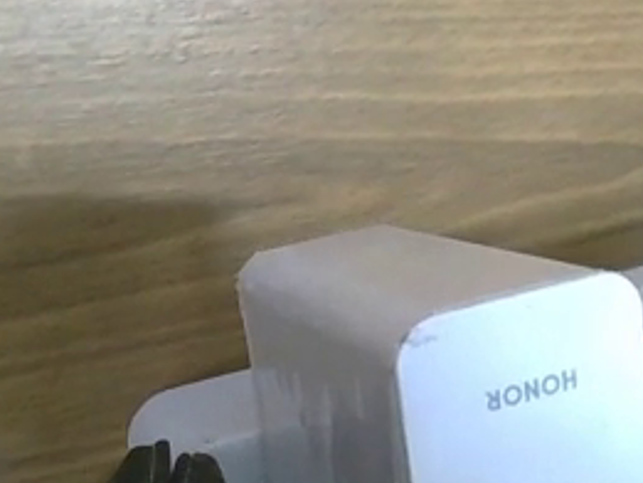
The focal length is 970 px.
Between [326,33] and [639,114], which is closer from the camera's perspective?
[326,33]

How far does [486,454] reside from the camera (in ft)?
0.32

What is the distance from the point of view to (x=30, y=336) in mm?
159

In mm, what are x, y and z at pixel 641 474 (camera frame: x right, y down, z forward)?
(35, 26, 108)

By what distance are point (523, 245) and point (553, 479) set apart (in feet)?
0.38

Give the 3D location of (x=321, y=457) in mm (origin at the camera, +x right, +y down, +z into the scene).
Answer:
(0, 27, 118)

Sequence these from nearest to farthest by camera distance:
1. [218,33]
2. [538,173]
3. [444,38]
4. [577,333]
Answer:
[577,333] → [218,33] → [444,38] → [538,173]

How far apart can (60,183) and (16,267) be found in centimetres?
1.6

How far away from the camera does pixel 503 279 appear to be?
0.10m

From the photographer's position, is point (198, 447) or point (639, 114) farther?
point (639, 114)

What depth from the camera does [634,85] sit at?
22.1 centimetres

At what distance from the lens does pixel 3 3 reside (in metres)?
0.15

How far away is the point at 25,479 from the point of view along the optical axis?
16.3cm

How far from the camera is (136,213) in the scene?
165 mm

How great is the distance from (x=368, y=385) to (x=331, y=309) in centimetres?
1.3

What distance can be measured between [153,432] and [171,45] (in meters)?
0.06

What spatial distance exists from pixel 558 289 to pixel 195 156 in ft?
0.28

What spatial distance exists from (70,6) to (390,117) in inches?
2.56

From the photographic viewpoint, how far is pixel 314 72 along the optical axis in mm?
178

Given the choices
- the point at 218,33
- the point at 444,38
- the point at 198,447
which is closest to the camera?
the point at 198,447

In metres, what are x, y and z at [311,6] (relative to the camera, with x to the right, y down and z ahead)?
(-0.002, -0.040, 0.175)

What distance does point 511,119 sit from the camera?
205 mm

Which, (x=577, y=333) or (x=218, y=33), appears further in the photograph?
(x=218, y=33)
